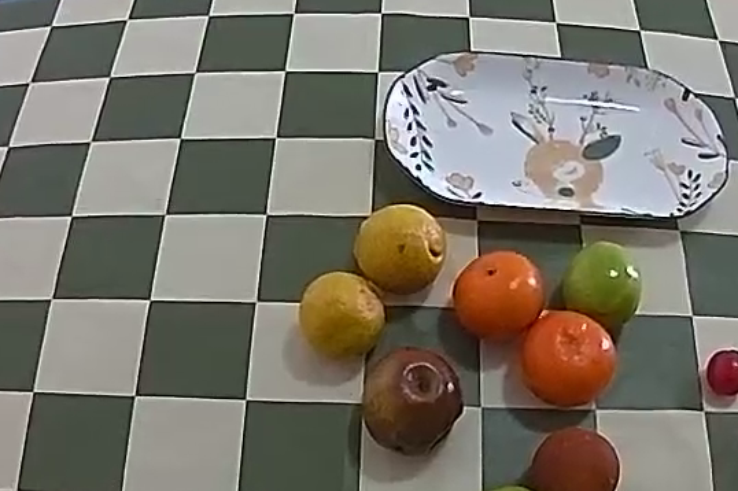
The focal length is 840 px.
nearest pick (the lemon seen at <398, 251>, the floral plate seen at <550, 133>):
the lemon
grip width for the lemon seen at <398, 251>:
5.9 cm
